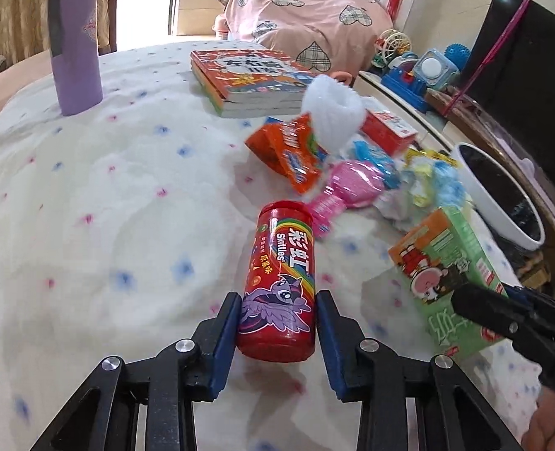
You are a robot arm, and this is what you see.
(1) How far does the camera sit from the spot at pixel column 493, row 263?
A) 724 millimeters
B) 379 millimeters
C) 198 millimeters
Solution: C
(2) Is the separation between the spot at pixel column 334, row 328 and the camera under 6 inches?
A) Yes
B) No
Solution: A
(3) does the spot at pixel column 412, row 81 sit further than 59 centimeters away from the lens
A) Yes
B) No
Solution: A
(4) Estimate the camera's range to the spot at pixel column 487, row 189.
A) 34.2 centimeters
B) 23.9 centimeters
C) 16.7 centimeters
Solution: A
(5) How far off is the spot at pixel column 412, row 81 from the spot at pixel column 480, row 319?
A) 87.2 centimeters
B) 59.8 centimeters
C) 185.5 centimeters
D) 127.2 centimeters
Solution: D
